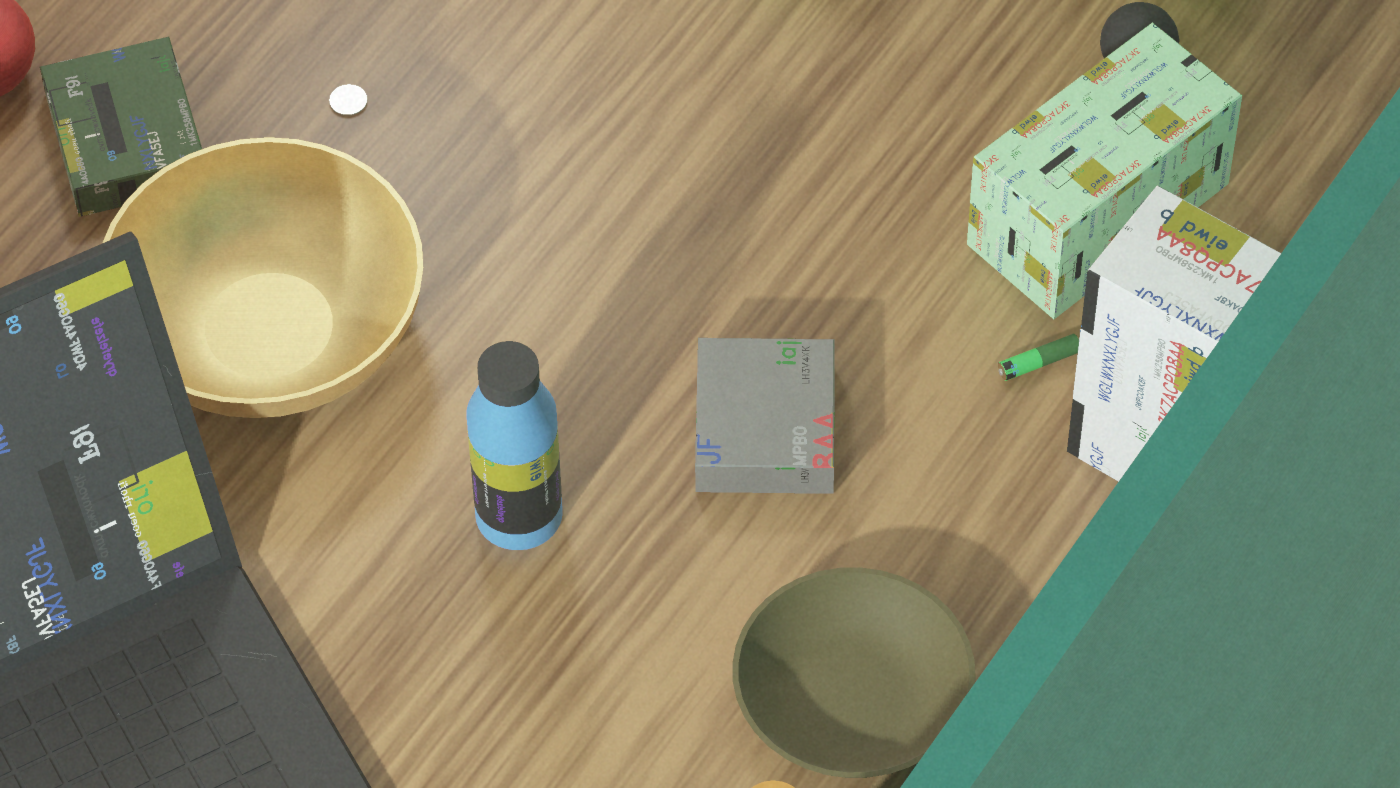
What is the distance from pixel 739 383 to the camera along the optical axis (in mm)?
2294

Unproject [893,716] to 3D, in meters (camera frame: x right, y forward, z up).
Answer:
(0.096, 2.209, -0.160)

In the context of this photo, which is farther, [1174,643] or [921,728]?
[921,728]

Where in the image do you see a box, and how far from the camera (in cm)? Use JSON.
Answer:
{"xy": [1099, 164], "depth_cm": 230.4}

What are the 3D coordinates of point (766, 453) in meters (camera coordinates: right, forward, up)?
(0.034, 2.270, -0.030)

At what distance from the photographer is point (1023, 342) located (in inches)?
92.06

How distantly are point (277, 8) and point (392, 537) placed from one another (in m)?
0.353

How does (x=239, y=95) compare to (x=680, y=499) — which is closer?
(x=680, y=499)

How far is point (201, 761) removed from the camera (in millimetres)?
2188

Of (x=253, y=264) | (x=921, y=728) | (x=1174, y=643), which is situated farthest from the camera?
(x=253, y=264)

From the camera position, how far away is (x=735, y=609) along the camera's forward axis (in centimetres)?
224.9

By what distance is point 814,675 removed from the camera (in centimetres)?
222.2

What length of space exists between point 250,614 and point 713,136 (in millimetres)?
386

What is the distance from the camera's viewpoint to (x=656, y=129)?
2.417 m

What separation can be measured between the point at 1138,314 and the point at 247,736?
48.3 centimetres

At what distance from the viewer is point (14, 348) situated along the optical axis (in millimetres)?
2126

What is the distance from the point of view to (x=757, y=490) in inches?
89.94

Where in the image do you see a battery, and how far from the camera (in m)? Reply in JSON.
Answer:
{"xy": [1039, 357], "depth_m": 2.321}

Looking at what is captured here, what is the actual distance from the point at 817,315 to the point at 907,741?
0.865 ft
